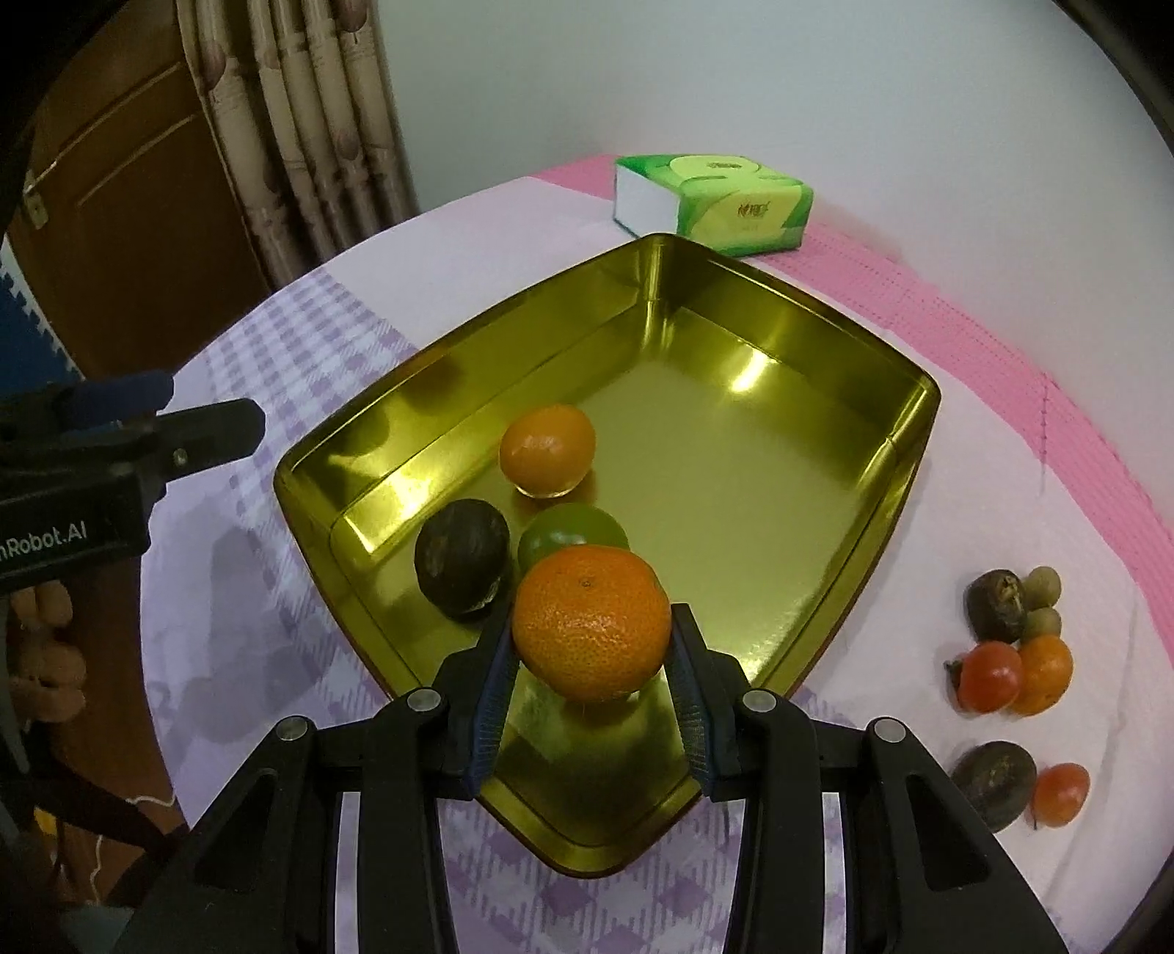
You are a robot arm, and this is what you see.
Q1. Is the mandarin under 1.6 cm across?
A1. no

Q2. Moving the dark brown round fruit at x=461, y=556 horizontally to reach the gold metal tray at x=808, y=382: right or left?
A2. right

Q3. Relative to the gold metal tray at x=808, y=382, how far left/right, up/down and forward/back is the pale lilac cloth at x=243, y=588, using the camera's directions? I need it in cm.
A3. left 28.5, down 10.4 and back 3.8

